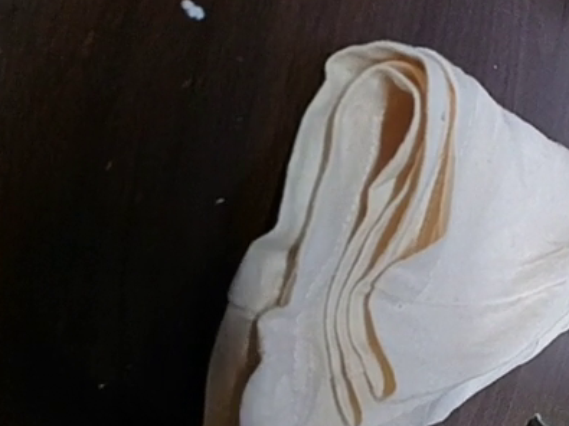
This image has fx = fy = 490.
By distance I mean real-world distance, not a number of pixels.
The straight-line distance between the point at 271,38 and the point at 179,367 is 0.066 metres.
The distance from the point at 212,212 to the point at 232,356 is 0.028 metres.
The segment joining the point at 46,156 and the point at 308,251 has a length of 0.052 metres.
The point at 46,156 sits 0.069 metres from the camera.
